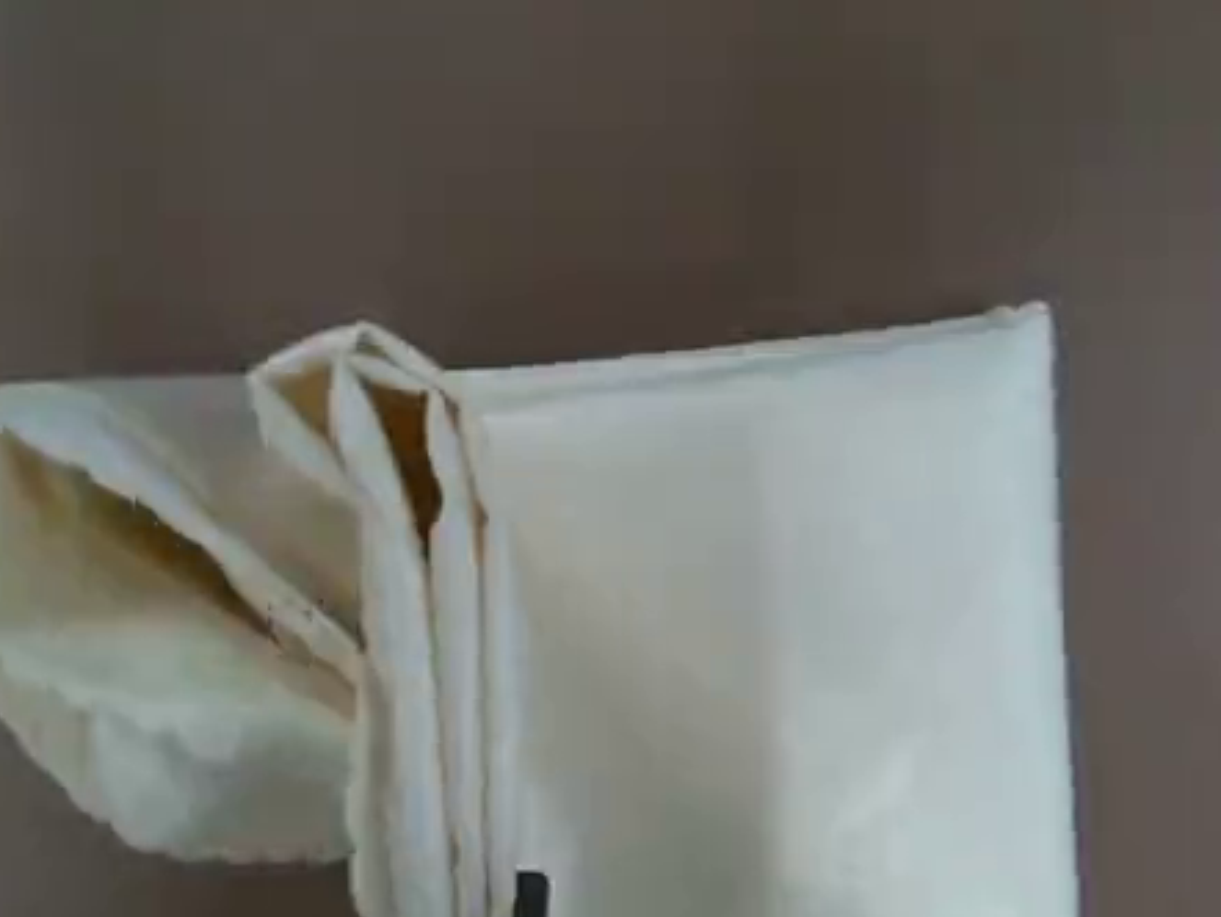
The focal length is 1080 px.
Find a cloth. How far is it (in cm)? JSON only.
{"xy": [683, 633], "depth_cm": 24.4}
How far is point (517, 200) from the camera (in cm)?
27.3
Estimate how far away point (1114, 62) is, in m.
0.276
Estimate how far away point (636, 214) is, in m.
0.275
